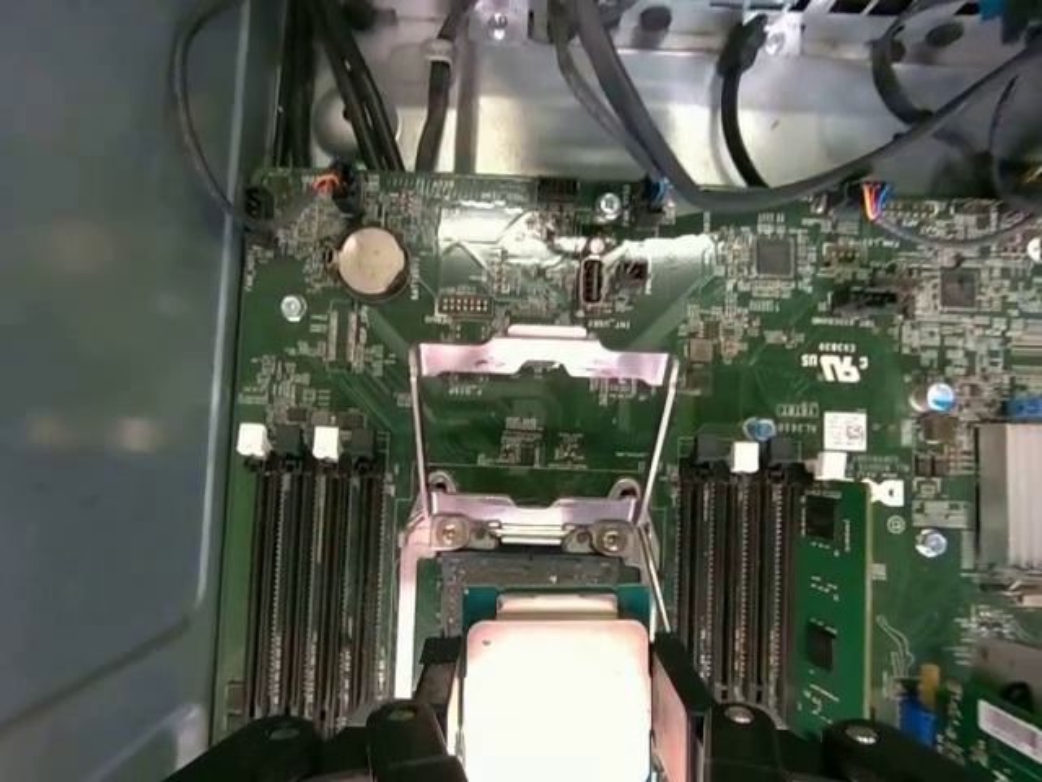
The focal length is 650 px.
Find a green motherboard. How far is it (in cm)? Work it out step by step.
Location: (819, 569)
Edges: (241, 454), (976, 454)
Apparent size = 976 - 241 = 735 px
Physical size ≈ 21.6 cm
Depth = focal length · physical size / apparent size = 650 · 21.6 / 735 = 19.1 cm
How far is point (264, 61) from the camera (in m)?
0.206
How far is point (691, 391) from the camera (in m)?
0.195
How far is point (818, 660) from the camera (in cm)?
17.3
